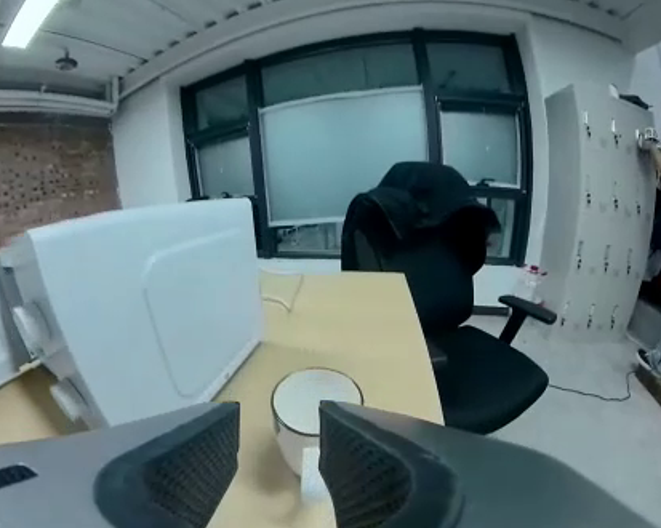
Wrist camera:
need distance point (328, 156) to point (261, 176)
A: 1.21 metres
B: 0.76 metres
C: 1.91 metres
-> B
how far apart point (136, 106) and point (404, 127)
A: 5.27 metres
B: 3.18 metres
-> B
At what distance from the camera does point (416, 140) appear?
A: 2.26 metres
B: 3.99 metres
-> A
Estimate the distance from the camera to point (261, 176).
A: 5.41 metres
B: 1.21 metres
C: 2.56 metres
-> C
What depth does the camera see point (343, 183) at?
A: 4.06 metres
B: 2.50 metres
C: 6.59 metres
D: 10.70 metres
-> B
Find the distance between point (328, 156) and the camera.
A: 5.22 metres
B: 2.44 metres
C: 1.14 metres
-> B
